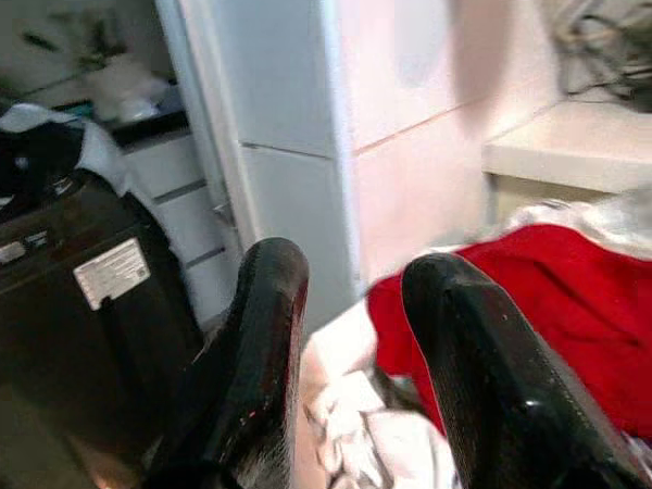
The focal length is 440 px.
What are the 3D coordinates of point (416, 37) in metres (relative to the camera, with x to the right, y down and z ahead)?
(0.072, -0.166, 0.349)

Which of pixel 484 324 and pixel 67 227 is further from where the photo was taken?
pixel 67 227

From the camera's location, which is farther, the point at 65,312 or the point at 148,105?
the point at 148,105

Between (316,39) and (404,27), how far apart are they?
71mm

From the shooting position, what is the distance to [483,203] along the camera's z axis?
1.658ft

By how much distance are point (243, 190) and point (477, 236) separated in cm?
27.5

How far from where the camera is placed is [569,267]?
32.5 centimetres

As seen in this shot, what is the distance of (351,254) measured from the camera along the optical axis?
0.390 m

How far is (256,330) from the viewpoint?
0.217 feet

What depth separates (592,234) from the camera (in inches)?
14.96

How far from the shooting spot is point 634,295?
0.313m

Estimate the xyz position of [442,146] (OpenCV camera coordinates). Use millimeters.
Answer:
(111, -94, 419)

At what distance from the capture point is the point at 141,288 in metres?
0.490

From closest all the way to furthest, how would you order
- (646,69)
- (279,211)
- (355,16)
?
(355,16) → (279,211) → (646,69)

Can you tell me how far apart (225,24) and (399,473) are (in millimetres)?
383

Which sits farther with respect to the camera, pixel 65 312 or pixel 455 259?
pixel 65 312

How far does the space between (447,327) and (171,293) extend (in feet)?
1.602

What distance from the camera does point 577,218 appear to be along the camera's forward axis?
38.2 cm

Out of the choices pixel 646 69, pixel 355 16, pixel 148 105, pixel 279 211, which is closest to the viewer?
pixel 355 16

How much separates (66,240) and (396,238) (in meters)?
0.318

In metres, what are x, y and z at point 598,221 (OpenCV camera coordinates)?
(0.243, -0.021, 0.391)

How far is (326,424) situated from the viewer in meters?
0.303

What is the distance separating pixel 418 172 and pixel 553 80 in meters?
0.270
